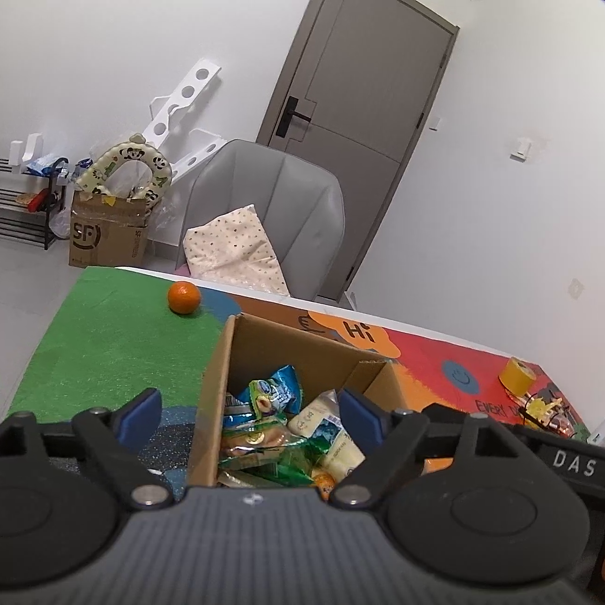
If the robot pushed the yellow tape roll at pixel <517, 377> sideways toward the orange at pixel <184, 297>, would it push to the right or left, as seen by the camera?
left
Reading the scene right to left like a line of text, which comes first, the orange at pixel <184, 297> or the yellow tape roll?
the yellow tape roll
